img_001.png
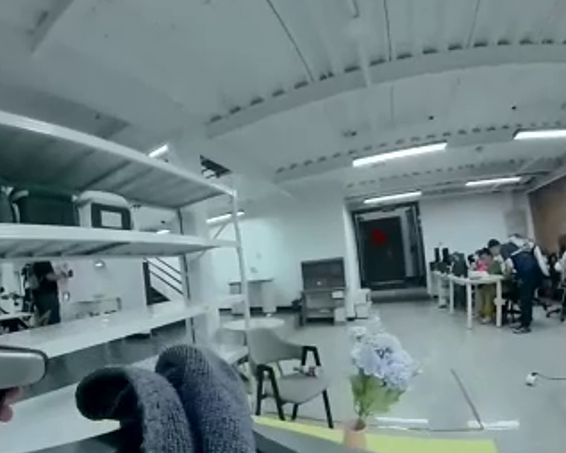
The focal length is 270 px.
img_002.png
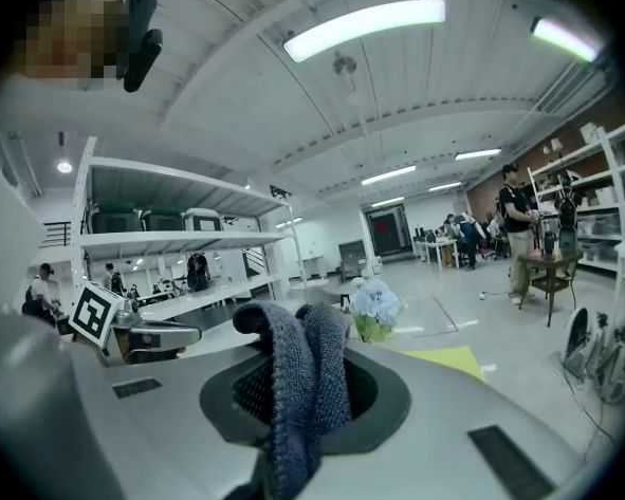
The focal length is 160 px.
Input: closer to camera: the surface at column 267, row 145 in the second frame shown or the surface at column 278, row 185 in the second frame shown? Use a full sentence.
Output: The surface at column 267, row 145 in the second frame shown and the surface at column 278, row 185 in the second frame shown differ in depth, and the closer of them is the surface at column 267, row 145 in the second frame shown.
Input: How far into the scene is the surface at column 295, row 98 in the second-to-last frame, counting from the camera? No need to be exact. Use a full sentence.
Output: The range from the camera to the surface at column 295, row 98 in the second-to-last frame is 2.7 m.
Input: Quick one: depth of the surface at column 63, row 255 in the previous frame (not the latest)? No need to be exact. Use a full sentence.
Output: Along the camera's viewing axis, the surface at column 63, row 255 in the previous frame (not the latest) is 1.2 m out.
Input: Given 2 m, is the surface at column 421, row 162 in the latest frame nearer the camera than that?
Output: No.
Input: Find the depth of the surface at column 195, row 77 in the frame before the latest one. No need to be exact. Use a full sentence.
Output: The camera is separated from the surface at column 195, row 77 in the frame before the latest one by 2.2 m.
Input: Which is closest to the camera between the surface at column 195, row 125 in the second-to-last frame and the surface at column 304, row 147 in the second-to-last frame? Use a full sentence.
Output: Looking at the surface at column 195, row 125 in the second-to-last frame and the surface at column 304, row 147 in the second-to-last frame, what sits nearer the lens is the surface at column 195, row 125 in the second-to-last frame.
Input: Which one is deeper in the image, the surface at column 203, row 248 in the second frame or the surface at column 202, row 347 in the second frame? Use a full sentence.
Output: When the surface at column 202, row 347 in the second frame and the surface at column 203, row 248 in the second frame are compared by camera distance, the farther is the surface at column 203, row 248 in the second frame.
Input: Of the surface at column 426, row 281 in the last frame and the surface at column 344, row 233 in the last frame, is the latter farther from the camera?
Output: Yes.
